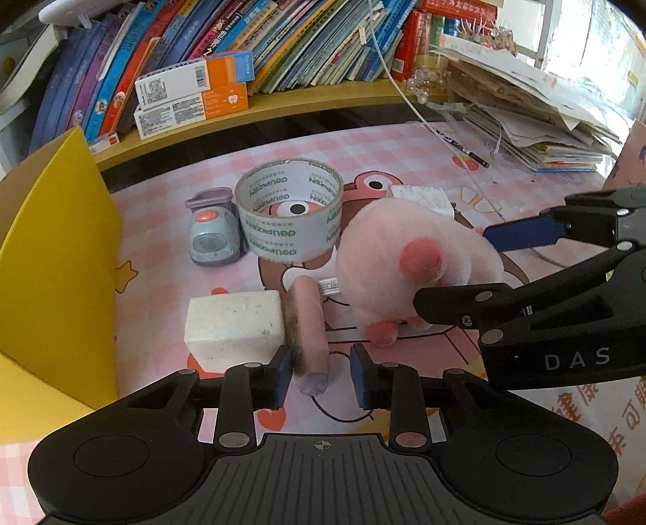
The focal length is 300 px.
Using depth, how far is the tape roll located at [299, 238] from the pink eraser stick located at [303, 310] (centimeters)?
5.9 cm
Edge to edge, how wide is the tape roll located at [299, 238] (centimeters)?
7.3 cm
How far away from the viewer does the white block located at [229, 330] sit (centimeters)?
14.6 cm
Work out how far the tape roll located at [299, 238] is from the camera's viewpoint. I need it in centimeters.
20.8 cm
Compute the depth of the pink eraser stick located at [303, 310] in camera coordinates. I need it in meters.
0.172 m
